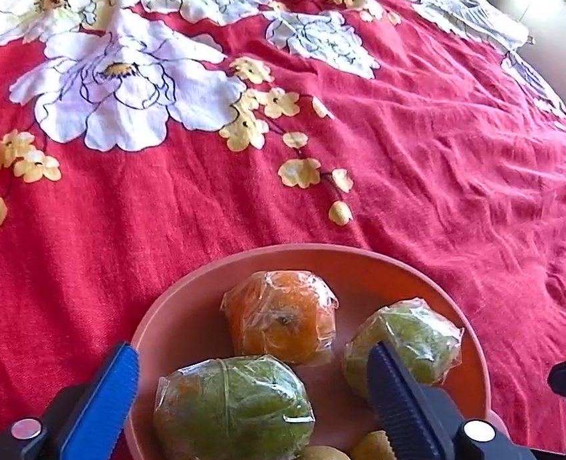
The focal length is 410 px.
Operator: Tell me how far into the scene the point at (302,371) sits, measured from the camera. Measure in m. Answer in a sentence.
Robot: The point at (302,371) sits 0.164 metres from the camera.
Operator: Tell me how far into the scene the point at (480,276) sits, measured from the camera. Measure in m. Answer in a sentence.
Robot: The point at (480,276) sits 0.223 metres from the camera.
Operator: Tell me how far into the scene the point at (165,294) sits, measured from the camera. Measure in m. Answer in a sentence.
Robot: The point at (165,294) sits 0.152 metres from the camera.
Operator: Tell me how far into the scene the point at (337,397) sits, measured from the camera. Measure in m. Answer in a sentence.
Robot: The point at (337,397) sits 0.162 metres from the camera.
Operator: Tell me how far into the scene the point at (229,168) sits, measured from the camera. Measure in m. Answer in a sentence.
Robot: The point at (229,168) sits 0.215 metres from the camera.
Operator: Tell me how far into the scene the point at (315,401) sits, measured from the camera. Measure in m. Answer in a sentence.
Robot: The point at (315,401) sits 0.158 metres from the camera.
